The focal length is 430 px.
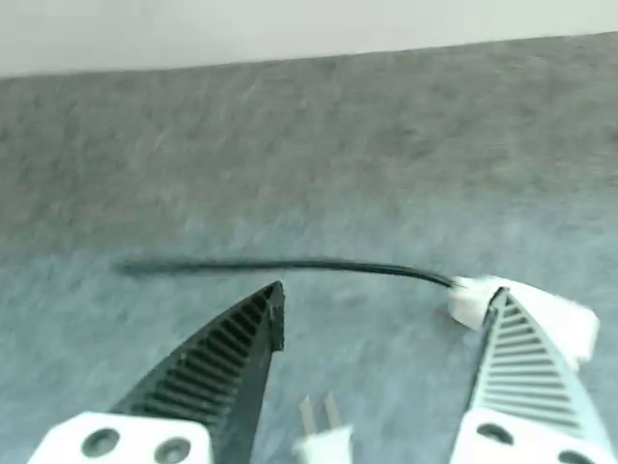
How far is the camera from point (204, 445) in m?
0.072

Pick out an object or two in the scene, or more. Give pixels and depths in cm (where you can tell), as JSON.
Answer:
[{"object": "two-prong plug", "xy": [323, 436], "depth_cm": 18.3}, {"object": "black cord", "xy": [289, 266]}]

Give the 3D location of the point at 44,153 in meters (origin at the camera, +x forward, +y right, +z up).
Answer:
(0.246, -0.148, 0.046)

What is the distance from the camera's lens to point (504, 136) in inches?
9.04

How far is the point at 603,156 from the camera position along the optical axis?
222mm

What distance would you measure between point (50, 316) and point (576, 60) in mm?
308

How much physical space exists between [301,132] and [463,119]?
8.7cm

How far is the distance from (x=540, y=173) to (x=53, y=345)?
25.6cm

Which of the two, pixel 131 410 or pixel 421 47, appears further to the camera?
pixel 421 47

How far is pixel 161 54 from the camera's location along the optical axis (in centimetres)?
25.5

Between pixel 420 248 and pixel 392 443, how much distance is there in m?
0.089

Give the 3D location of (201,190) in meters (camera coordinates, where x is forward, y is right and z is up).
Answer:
(0.233, -0.057, 0.023)

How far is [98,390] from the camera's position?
20.5cm

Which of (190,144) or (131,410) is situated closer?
(131,410)

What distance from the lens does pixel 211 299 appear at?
214mm

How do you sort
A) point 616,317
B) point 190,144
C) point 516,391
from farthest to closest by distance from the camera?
point 190,144
point 616,317
point 516,391

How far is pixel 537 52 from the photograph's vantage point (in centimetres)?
24.3

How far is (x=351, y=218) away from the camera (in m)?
0.222
